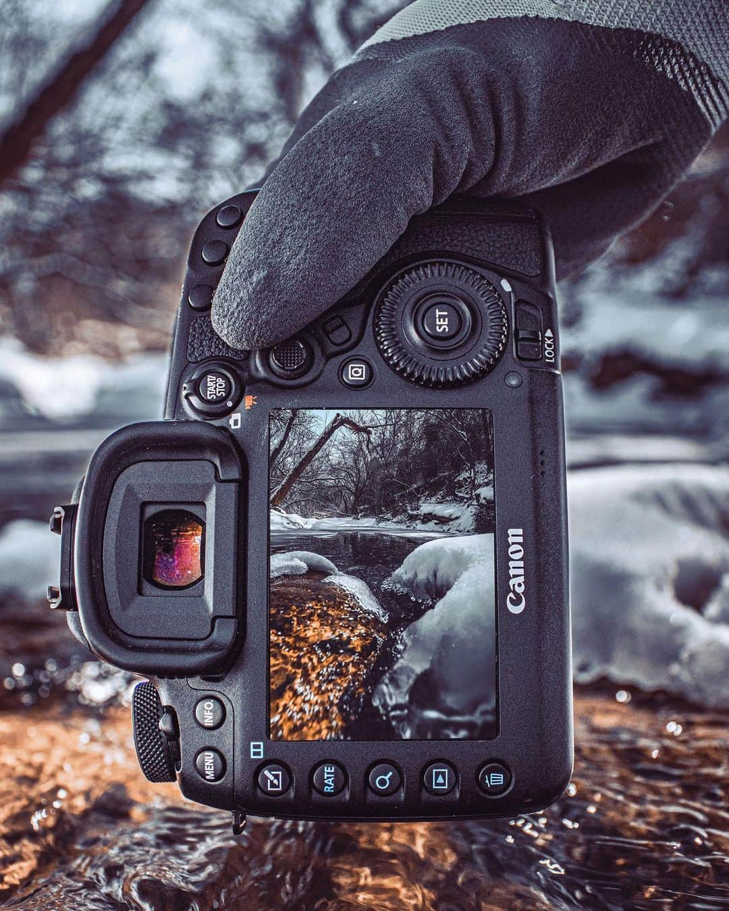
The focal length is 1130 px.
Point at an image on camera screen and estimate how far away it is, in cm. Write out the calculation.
Position in the image: (381, 575)
Edges: (381, 408), (384, 739)
Size in the image = sqrt((384 - 381)**2 + (739 - 408)**2) = 331 px
True size ~ 6.7 cm
Distance from the camera = focal length * true size / size in the image = 1130 * 6.7 / 331 = 22.9 cm
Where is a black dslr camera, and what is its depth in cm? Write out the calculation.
Position in the image: (345, 542)
Edges: (273, 815), (450, 200)
Size in the image = sqrt((450 - 273)**2 + (815 - 200)**2) = 640 px
True size ~ 13.2 cm
Distance from the camera = focal length * true size / size in the image = 1130 * 13.2 / 640 = 23.3 cm
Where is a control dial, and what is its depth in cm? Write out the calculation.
Position in the image: (440, 324)
Edges: (374, 315), (505, 333)
Size in the image = sqrt((505 - 374)**2 + (333 - 315)**2) = 132 px
True size ~ 2.8 cm
Distance from the camera = focal length * true size / size in the image = 1130 * 2.8 / 132 = 24.0 cm
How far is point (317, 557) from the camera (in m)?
0.231
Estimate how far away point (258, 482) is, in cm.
23.5
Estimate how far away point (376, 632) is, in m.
0.228
